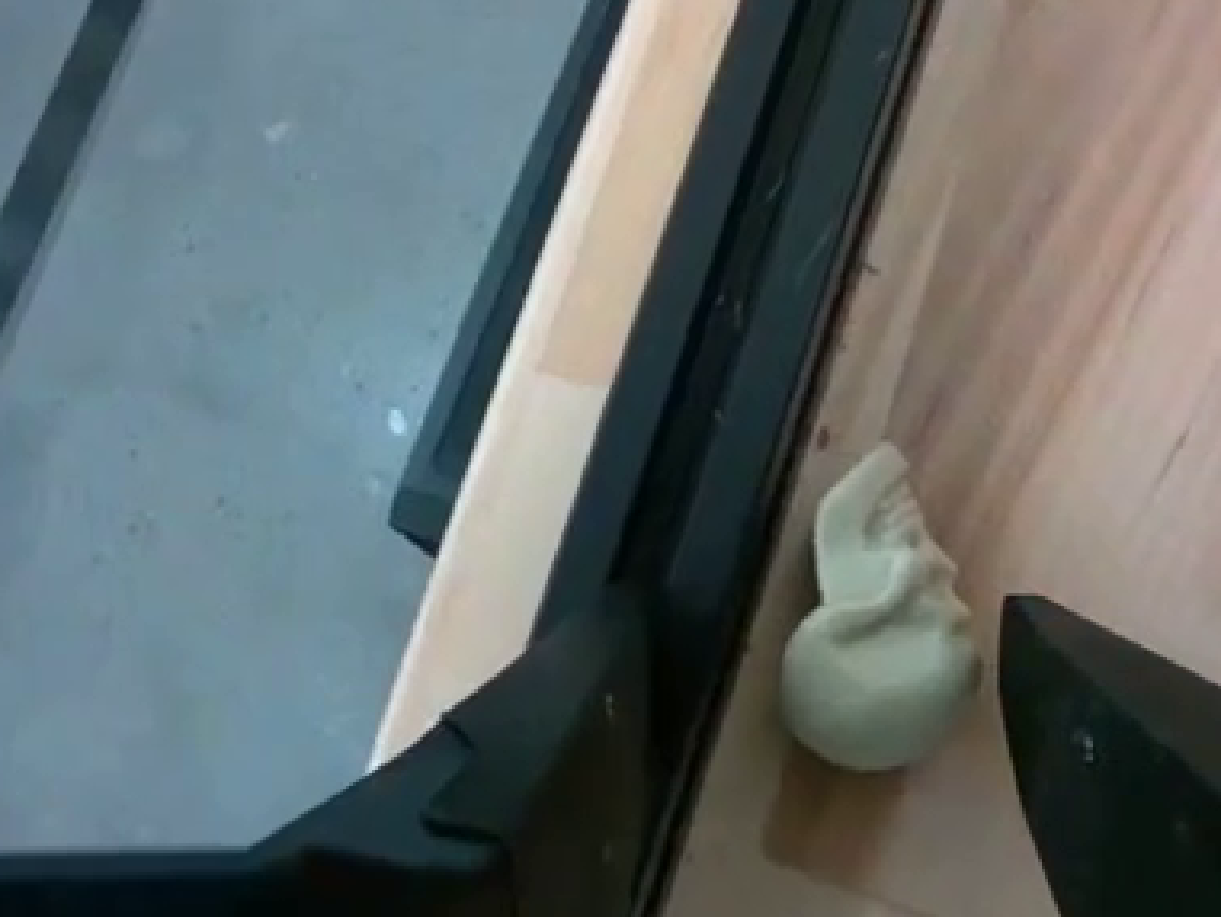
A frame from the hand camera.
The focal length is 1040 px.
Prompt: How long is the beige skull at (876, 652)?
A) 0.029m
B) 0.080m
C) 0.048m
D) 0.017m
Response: A) 0.029m

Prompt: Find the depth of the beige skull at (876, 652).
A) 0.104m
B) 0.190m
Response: A) 0.104m

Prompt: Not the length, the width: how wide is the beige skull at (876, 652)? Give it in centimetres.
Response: 1.6cm

